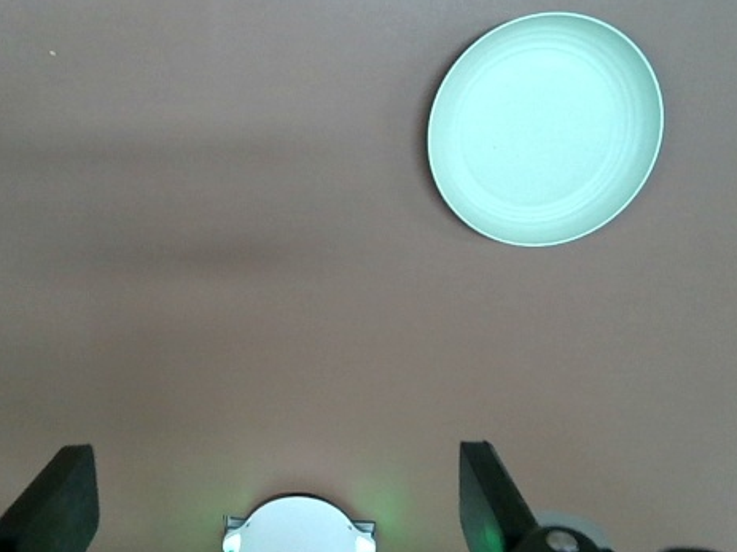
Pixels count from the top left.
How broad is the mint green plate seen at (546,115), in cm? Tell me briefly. roughly 22.2 cm
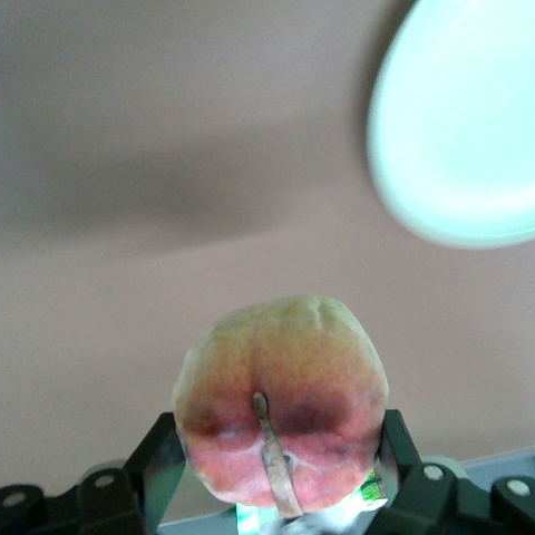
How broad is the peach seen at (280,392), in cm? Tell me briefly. roughly 7.0 cm
